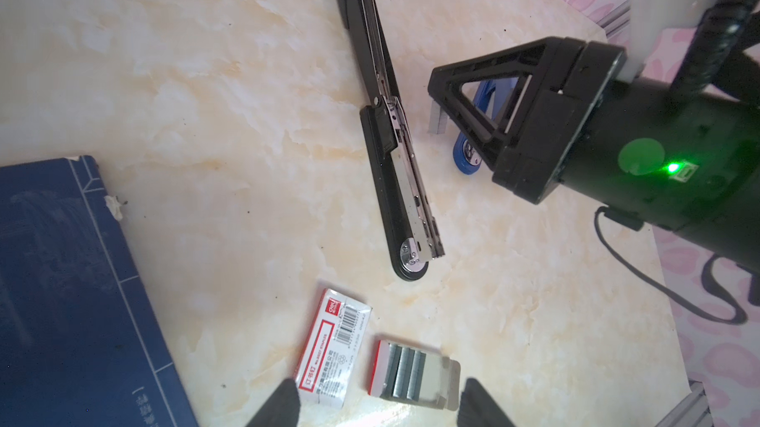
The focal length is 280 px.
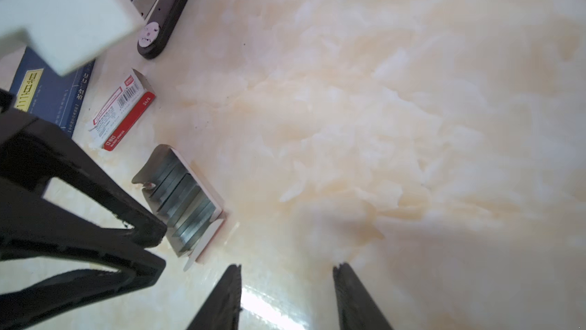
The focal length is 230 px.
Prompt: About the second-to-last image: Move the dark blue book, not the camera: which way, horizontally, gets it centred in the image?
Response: Right

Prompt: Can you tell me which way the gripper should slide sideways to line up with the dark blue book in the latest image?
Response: Left

